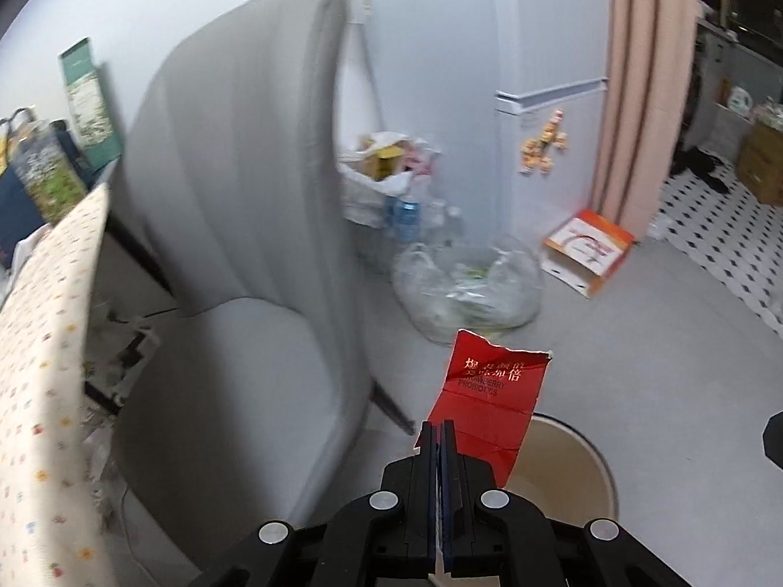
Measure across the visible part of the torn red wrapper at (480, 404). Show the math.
Actual span ~ 4.6 cm
Edges: (441, 391), (529, 421)
Apparent span = sqrt((529 - 441)**2 + (421 - 391)**2) = 93 px
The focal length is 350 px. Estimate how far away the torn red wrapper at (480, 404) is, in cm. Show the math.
Depth = focal length * actual span / apparent span = 350 * 4.6 / 93 = 17.3 cm
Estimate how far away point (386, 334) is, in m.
1.015
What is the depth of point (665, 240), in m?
1.144
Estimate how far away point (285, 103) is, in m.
0.198
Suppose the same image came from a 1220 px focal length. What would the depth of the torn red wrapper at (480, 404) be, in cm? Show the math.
Depth = focal length * actual span / apparent span = 1220 * 4.6 / 93 = 60.3 cm
